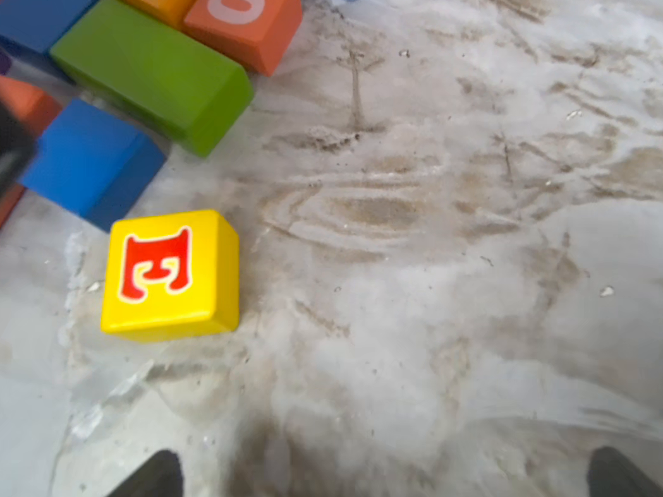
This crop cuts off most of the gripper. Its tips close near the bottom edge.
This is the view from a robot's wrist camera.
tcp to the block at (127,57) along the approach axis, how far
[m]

Around 0.085 metres

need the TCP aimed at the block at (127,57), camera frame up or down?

Up

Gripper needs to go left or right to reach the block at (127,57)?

Left

